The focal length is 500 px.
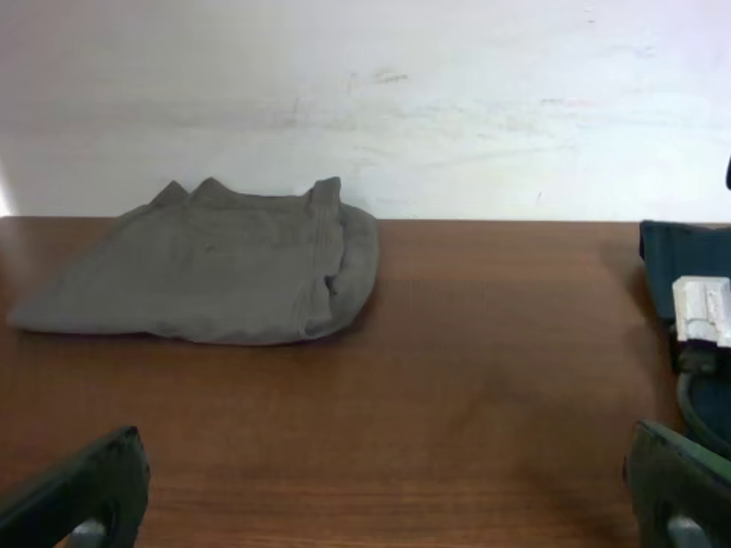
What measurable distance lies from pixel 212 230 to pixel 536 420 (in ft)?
1.272

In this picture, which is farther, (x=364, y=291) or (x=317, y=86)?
(x=317, y=86)

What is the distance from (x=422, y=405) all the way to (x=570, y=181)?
38.4cm

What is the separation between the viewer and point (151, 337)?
0.423 metres

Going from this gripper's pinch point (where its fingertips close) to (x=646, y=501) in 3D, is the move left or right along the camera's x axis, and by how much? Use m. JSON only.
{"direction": "right", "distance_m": 0.047}

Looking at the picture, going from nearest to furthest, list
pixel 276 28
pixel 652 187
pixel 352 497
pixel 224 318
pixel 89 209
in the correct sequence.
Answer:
pixel 352 497, pixel 224 318, pixel 276 28, pixel 652 187, pixel 89 209

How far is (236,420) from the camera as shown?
33.6 centimetres

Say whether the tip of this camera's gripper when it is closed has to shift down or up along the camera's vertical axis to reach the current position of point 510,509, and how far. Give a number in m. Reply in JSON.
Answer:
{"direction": "down", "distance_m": 0.097}

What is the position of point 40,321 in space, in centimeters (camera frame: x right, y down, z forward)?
(-27.1, 4.0, 42.4)

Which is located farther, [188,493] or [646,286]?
[646,286]

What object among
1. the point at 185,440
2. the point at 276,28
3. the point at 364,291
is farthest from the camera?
the point at 276,28

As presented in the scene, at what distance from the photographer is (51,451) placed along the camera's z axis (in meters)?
0.319

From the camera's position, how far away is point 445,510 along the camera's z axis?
0.271m

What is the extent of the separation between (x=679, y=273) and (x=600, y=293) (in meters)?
0.075

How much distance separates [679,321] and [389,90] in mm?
423

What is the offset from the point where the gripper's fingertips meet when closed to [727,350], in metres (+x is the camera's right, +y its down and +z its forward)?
(0.155, 0.000, 0.113)

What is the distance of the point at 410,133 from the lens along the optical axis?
578 millimetres

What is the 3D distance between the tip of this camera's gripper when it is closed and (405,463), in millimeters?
221

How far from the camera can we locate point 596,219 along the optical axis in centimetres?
61.1

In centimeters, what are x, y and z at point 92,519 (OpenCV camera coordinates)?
(-4.4, 4.0, 8.2)

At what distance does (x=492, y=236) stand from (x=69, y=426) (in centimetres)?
44.6

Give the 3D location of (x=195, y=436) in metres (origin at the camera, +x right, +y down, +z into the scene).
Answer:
(-0.110, 0.106, 0.327)

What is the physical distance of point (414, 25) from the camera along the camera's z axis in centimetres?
52.2

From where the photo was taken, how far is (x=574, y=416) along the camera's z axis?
1.075 feet

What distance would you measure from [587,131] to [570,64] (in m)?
0.079

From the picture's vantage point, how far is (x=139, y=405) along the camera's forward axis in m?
0.353

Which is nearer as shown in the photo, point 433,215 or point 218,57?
point 218,57
